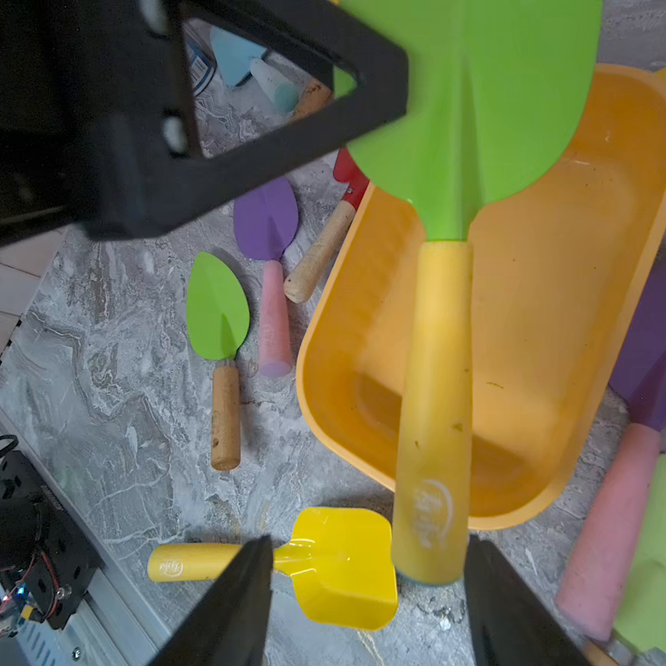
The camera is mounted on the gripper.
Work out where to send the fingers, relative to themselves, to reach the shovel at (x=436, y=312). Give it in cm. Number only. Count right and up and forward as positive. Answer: (+1.9, +4.1, +5.0)
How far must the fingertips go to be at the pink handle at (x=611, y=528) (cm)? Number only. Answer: 16.6
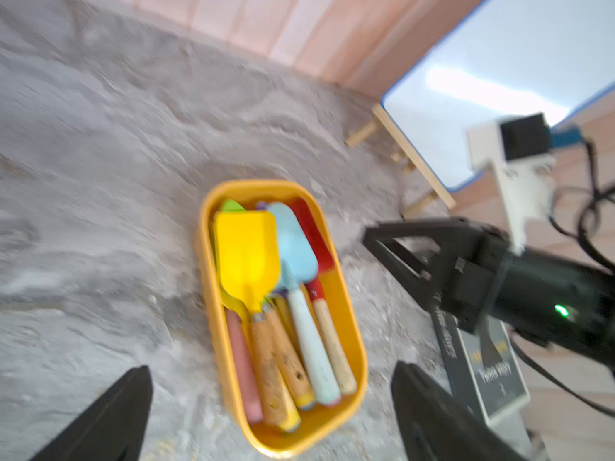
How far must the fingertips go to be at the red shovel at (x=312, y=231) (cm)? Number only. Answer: 24.9
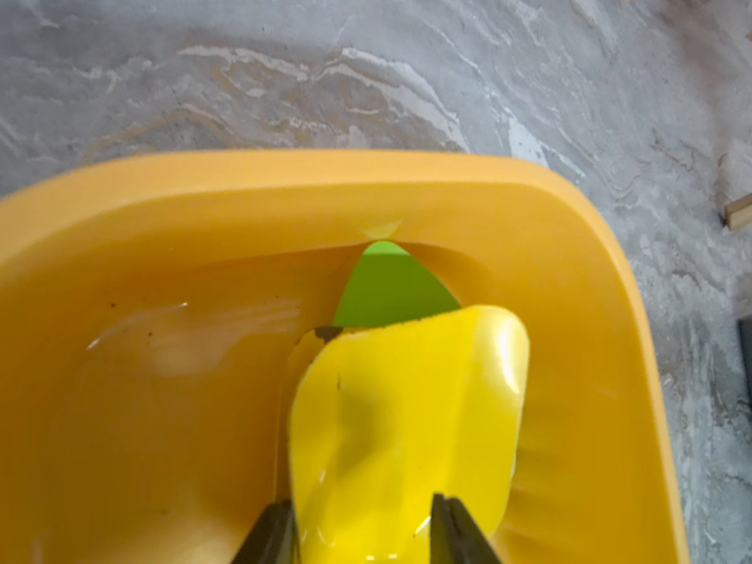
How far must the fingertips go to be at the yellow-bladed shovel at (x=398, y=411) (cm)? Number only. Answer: 2.3
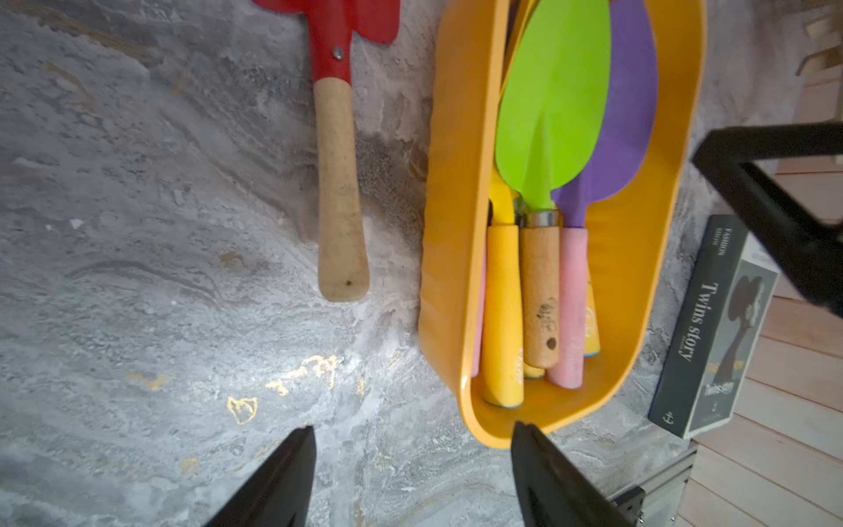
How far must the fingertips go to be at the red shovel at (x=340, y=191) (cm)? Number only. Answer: 9.0
